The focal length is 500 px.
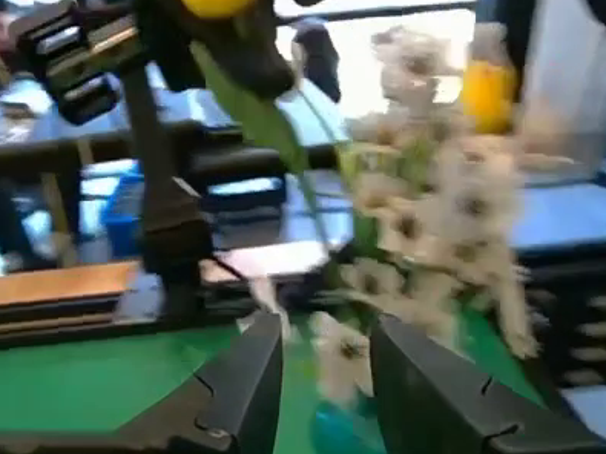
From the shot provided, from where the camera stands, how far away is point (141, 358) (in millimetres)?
574

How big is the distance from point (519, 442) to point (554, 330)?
717mm

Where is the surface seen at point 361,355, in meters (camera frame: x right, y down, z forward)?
(0.033, 0.073, 0.281)

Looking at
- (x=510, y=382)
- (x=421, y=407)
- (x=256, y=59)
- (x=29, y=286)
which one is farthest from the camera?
(x=29, y=286)

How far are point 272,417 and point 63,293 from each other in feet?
2.315

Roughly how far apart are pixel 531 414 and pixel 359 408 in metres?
0.306

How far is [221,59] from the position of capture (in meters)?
0.245

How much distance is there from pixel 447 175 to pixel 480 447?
197 mm

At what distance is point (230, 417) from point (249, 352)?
0.072 ft

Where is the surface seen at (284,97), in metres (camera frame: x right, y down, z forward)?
(-0.009, -0.061, 0.237)

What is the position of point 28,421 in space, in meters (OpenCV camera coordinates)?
(-0.288, 0.203, 0.497)

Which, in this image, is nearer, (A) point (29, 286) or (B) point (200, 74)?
(B) point (200, 74)

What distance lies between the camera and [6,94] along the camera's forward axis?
111.2 cm

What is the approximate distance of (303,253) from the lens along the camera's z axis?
0.721 meters

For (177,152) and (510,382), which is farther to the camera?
(177,152)

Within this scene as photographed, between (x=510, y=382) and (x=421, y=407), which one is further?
(x=510, y=382)

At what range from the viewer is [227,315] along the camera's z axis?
616 millimetres

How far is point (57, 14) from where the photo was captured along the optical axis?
1.232 feet

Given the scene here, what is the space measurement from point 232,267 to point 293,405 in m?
0.239

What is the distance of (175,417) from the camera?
6.0 cm

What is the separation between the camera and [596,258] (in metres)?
0.684

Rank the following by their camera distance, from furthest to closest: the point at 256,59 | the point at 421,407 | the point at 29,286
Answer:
1. the point at 29,286
2. the point at 256,59
3. the point at 421,407

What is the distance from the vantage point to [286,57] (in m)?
0.238
